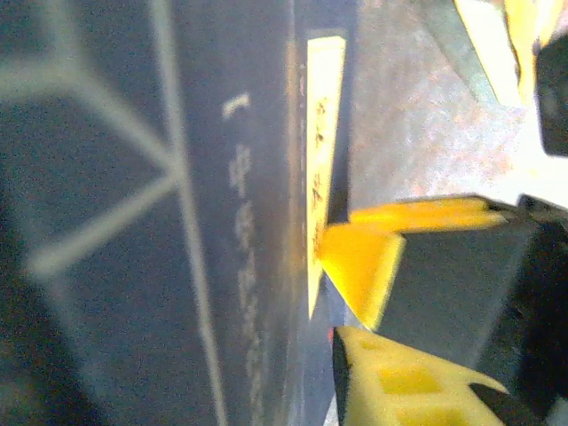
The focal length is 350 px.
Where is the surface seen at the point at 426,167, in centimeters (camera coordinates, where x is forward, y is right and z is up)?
(23.9, 10.1, 3.2)

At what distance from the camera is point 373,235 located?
0.376ft

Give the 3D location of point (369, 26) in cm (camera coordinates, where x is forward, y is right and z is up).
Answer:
(14.1, 3.7, 7.7)

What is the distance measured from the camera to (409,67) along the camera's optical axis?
0.579 ft

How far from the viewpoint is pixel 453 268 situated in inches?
4.12

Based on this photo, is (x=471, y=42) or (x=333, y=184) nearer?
(x=333, y=184)

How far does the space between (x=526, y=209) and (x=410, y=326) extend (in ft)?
0.254

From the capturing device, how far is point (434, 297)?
0.354 feet

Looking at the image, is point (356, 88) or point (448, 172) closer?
point (356, 88)

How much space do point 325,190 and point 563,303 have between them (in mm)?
80

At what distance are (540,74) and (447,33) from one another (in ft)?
0.279

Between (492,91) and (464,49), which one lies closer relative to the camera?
(464,49)

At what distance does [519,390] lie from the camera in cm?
10.8

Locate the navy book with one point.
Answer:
[133, 222]

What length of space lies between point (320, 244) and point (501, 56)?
8.14 inches

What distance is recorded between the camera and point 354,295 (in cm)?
12.0

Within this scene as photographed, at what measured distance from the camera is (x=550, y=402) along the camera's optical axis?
3.82 inches

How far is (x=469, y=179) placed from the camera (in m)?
0.335
